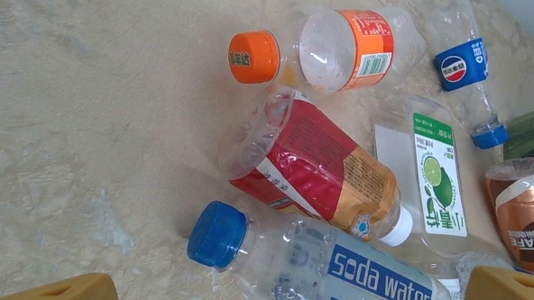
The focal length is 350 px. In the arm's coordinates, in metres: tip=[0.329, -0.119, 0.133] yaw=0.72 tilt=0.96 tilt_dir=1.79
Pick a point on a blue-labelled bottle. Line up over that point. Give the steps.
Blue-labelled bottle: pixel (311, 277)
Spot straight below the gripper: (163, 283)
Error right in the picture ≈ 0.056 m
Error up in the picture ≈ 0.004 m
Picture right, in the arm's axes = (cos(yaw), sin(yaw)) = (cos(0.72), sin(0.72)) = (0.752, 0.659)
Picture up, in the arm's axes = (-sin(yaw), cos(yaw)) = (-0.659, 0.752)
Move = error right · picture right + error up · picture up = 0.056 · (0.752, 0.659) + 0.004 · (-0.659, 0.752) = (0.039, 0.040) m
Target = tip + move = (0.329, -0.119) + (0.039, 0.040) = (0.368, -0.079) m
Length of the move = √(0.039² + 0.040²) = 0.056 m
Lined up to begin with (within 0.02 m)? 0.056 ≥ 0.02, so no
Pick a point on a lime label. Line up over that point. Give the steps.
Lime label: pixel (439, 190)
Spot straight below the gripper: (163, 283)
Error right in the picture ≈ 0.187 m
Error up in the picture ≈ 0.069 m
Picture right, in the arm's axes = (cos(yaw), sin(yaw)) = (cos(0.72), sin(0.72)) = (0.752, 0.659)
Picture up, in the arm's axes = (-sin(yaw), cos(yaw)) = (-0.659, 0.752)
Move = error right · picture right + error up · picture up = 0.187 · (0.752, 0.659) + 0.069 · (-0.659, 0.752) = (0.095, 0.175) m
Target = tip + move = (0.329, -0.119) + (0.095, 0.175) = (0.424, 0.056) m
Length of the move = √(0.095² + 0.175²) = 0.199 m
Lined up to begin with (within 0.02 m)? 0.199 ≥ 0.02, so no
